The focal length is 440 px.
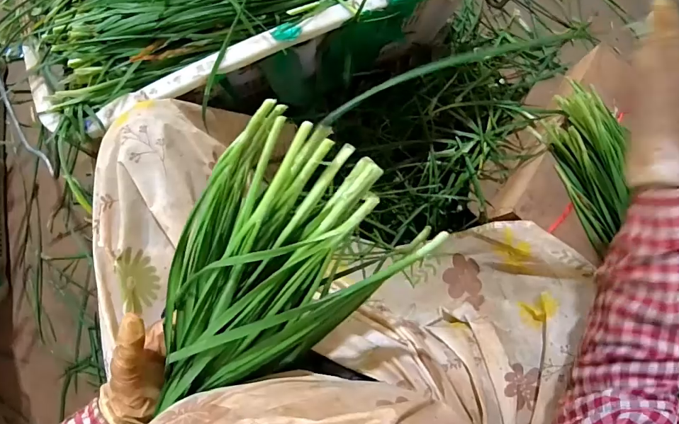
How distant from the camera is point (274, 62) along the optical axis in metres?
0.556

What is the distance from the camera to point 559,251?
0.502 meters

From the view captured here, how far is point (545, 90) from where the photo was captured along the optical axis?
0.728m

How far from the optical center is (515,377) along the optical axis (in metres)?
0.431

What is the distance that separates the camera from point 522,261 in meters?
0.547

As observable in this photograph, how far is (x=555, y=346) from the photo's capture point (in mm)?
408

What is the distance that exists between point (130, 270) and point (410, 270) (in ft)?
1.411

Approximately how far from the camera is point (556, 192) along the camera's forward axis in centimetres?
55.3

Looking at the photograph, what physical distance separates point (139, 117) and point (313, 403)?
0.316 m

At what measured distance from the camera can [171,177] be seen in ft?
1.261

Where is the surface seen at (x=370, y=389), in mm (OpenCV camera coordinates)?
(25, 126, 291)

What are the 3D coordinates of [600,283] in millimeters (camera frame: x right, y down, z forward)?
(228, 58, 324)

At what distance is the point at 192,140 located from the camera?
409mm

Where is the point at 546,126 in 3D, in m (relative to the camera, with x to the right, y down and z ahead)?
(0.295, -0.121, 0.559)
